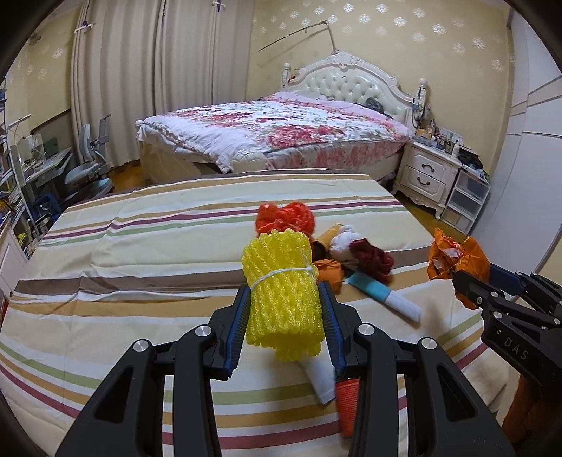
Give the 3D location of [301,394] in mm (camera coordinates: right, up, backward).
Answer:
(14, -130, -142)

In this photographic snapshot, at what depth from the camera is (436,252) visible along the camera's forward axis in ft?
0.517

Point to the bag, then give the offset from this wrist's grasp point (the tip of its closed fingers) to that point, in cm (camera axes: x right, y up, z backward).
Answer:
(456,258), offset (14.8, 1.6, -1.0)

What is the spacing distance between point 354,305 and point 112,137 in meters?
2.866

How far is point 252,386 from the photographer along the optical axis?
0.145 metres

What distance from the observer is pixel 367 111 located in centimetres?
156.6

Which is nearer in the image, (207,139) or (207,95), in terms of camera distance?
(207,139)

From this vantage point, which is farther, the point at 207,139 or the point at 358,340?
the point at 207,139

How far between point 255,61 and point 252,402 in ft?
12.031

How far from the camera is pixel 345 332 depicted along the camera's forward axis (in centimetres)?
7.4

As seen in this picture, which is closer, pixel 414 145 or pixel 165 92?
pixel 414 145

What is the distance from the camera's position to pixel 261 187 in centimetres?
39.4

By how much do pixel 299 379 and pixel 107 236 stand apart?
13.47 inches

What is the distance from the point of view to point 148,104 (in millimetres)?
1831

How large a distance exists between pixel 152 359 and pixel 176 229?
26.5 cm

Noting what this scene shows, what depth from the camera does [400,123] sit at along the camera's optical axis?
4.756 ft

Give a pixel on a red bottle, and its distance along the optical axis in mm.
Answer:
(347,401), 124 mm

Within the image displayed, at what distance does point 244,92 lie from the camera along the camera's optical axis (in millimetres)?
2726

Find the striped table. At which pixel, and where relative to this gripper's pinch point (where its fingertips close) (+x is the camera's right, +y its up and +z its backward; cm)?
(140, 253), offset (-19.6, 1.1, -11.7)

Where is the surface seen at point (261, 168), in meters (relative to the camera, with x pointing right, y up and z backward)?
(-0.059, 0.182, -0.558)

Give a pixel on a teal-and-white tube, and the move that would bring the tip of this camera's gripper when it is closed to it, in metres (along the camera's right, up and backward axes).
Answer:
[382, 297], offset (0.109, -0.033, -0.083)
